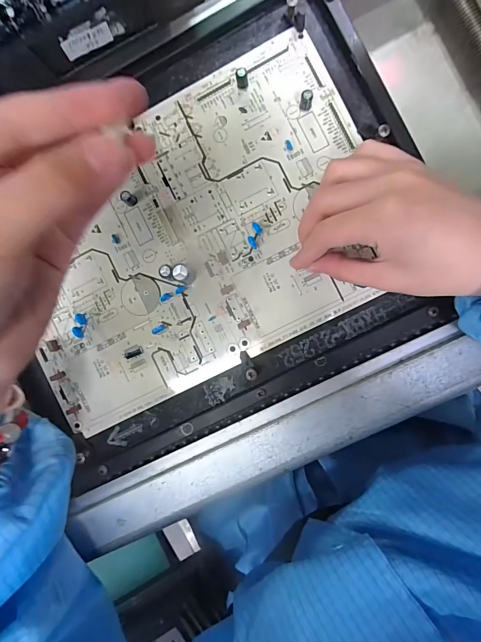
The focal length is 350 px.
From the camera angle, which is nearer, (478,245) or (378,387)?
(478,245)

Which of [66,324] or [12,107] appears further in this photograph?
[66,324]

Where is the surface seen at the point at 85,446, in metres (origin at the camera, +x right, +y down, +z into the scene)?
(-0.117, 0.094, 0.261)

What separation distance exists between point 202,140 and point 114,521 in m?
0.286

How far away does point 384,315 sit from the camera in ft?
0.805

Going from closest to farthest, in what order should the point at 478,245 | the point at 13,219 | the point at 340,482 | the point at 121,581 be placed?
1. the point at 13,219
2. the point at 478,245
3. the point at 340,482
4. the point at 121,581

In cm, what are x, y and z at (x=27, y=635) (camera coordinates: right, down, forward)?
(-10.7, 15.8, 17.5)

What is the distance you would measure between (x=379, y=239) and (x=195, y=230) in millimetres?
133

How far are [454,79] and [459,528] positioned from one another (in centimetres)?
39.0

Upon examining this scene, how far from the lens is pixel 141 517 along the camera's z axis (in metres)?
0.251

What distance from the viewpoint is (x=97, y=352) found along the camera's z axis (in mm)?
264

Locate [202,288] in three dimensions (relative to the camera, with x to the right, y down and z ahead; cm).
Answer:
(-2.8, -2.4, 25.6)

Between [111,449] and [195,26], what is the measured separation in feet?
1.046

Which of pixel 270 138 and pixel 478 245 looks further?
pixel 270 138

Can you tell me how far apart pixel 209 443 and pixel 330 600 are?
0.376ft

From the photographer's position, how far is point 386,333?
24.7 cm

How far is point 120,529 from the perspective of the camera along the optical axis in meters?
0.252

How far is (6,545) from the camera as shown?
0.449 ft

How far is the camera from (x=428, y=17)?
0.344 m

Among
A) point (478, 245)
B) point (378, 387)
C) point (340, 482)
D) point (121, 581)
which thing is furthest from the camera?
point (121, 581)

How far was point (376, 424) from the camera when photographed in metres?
0.236

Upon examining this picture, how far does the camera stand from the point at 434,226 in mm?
170

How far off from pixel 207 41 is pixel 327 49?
0.087 metres
